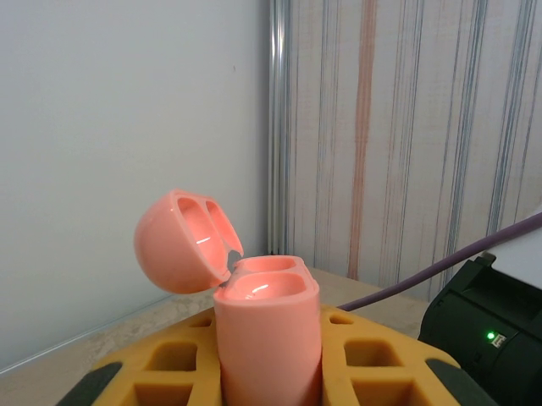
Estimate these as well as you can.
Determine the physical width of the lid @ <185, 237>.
2.0cm
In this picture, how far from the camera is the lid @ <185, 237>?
5.9cm
